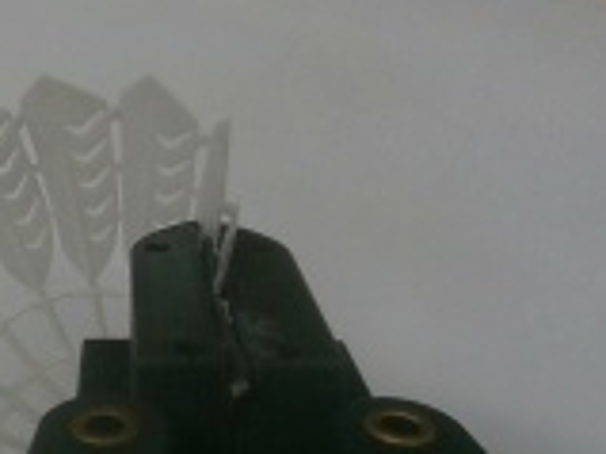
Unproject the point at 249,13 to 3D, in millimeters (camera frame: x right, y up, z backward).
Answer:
(-23, 89, -351)

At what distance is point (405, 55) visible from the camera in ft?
1.11

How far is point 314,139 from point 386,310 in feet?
0.24

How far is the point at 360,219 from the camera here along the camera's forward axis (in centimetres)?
29.1

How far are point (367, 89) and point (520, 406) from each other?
132 mm

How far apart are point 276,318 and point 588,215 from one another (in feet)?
0.75

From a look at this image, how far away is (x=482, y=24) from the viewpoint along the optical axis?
0.35 metres

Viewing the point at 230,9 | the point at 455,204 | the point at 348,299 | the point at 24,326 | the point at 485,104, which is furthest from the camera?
the point at 230,9

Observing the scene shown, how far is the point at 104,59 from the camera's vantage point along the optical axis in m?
0.33

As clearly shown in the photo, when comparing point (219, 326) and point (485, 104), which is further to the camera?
point (485, 104)

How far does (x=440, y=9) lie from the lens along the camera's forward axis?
0.35 metres

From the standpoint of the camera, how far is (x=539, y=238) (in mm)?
291

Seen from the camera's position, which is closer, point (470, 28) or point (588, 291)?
point (588, 291)

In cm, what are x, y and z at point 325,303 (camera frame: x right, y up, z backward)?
(0.6, -2.4, -27.0)

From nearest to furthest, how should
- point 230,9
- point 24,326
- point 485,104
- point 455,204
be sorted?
1. point 24,326
2. point 455,204
3. point 485,104
4. point 230,9

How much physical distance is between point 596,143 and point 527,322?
80mm

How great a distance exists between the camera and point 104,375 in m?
0.08

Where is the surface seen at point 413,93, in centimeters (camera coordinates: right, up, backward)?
(3.9, 5.0, -32.7)

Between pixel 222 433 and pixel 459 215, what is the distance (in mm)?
226

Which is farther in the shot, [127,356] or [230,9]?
[230,9]

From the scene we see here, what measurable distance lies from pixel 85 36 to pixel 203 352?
0.29m

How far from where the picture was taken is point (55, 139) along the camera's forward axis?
0.532 ft

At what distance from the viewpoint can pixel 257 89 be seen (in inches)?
12.79
